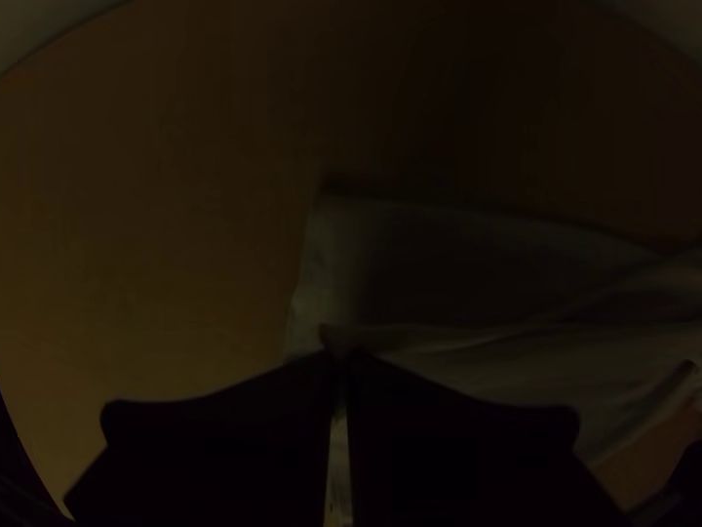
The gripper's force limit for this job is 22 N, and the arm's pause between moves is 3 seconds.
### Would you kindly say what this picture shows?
A dimly lit view from a gripper shows its dark fingers over a folded greyish cloth on a brown surface.

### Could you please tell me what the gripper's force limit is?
The gripper's force limit is 22 N.

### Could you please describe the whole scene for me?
The photo is very dark and shows a brownish surface with a curved edge, seen from above. A greyish piece of fabric with folds lies on it towards the right. Two dark gripper fingers reach in from the bottom and meet near the middle.

### Looking at this photo, what's the depth of the point at column 513, row 71? Round it. Use a full sentence.
The camera sees the point at column 513, row 71 at a depth of 7 in.

### How far off is the point at column 498, row 273 from whoever took this picture? Round it. Use a full sentence.
Measured from the camera, the point at column 498, row 273 is 6 in away.

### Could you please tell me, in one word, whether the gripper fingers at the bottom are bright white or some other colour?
Black

### For this image, determine the depth of the point at column 116, row 365. Round it. Use a full sentence.
From where the picture was taken, the point at column 116, row 365 is about 7 in away.

